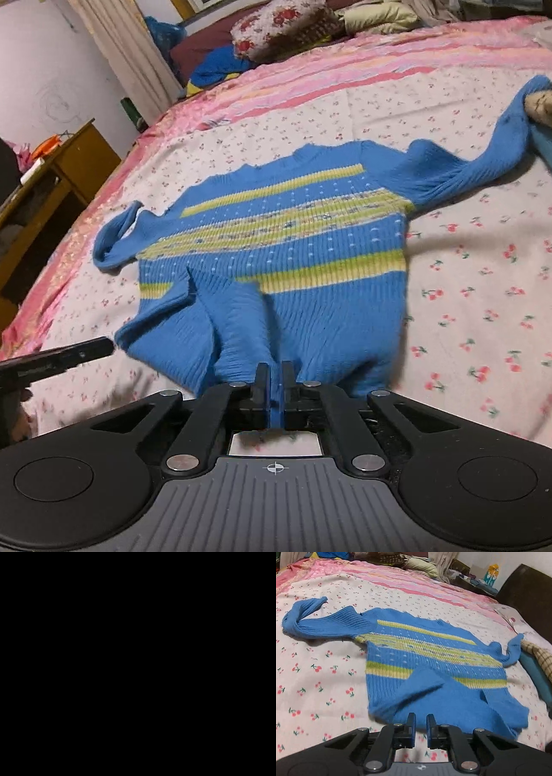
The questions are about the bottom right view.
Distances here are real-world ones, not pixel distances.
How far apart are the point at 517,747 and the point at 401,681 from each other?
0.21m

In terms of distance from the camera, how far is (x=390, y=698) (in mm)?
204

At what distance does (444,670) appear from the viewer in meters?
0.31

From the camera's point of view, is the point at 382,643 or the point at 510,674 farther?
the point at 510,674

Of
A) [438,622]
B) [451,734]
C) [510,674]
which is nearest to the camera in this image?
[451,734]

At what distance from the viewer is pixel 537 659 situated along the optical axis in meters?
0.44

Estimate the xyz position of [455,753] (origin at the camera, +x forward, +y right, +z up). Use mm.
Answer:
(65, 19, -41)

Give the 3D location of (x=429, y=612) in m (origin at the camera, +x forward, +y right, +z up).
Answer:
(0.556, 0.053, 0.182)

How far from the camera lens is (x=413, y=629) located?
392 millimetres

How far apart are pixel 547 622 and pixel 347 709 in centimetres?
148.9

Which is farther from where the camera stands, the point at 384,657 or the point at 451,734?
the point at 384,657

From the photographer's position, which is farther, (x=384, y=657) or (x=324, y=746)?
(x=384, y=657)

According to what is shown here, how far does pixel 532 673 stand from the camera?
18.05 inches

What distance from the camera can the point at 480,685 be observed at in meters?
0.32

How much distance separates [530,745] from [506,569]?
204.3 centimetres

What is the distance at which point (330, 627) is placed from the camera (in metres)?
0.28

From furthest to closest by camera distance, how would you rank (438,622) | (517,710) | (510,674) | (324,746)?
(438,622) → (510,674) → (517,710) → (324,746)

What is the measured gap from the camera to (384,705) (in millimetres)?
192

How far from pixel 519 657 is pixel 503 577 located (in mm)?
1676

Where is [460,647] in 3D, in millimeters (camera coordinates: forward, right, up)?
(402, 116, 43)

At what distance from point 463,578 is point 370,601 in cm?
181.4

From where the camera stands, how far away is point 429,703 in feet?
0.73

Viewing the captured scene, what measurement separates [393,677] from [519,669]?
18.06 inches
